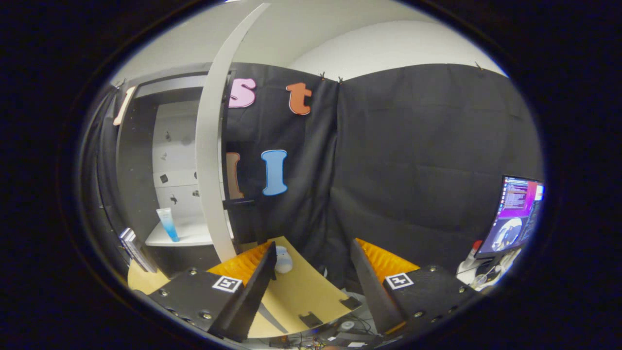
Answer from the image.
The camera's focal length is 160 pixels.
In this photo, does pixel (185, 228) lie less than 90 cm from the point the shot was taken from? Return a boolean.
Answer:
True
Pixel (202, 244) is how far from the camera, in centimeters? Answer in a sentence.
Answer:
Pixel (202, 244) sits 38.3 cm from the camera.
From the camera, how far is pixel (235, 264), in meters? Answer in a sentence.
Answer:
Pixel (235, 264) has a depth from the camera of 0.091 m.
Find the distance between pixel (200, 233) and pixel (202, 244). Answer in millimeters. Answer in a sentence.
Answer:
As the crow flies, pixel (200, 233) to pixel (202, 244) is 74 mm.
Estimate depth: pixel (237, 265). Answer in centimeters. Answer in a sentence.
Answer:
The camera is separated from pixel (237, 265) by 8.9 cm.
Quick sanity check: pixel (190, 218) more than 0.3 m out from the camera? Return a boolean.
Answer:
True
